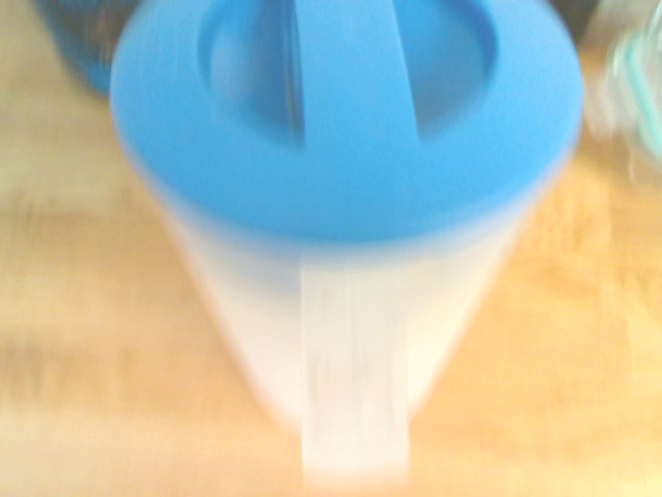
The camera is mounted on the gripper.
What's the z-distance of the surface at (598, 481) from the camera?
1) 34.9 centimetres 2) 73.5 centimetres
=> 1
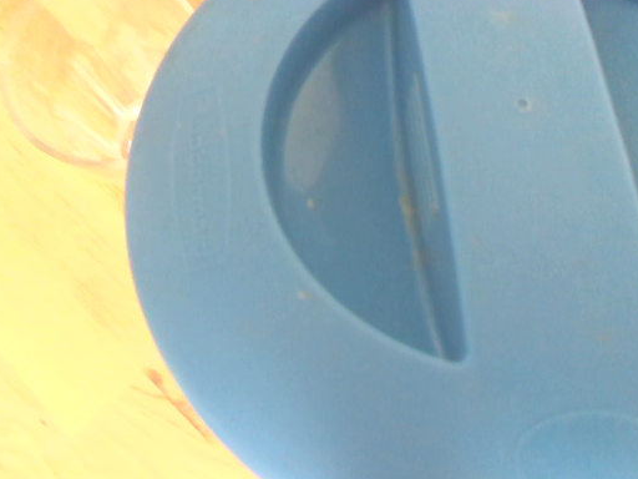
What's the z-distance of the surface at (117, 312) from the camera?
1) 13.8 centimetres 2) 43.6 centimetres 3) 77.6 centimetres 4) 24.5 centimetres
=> 2
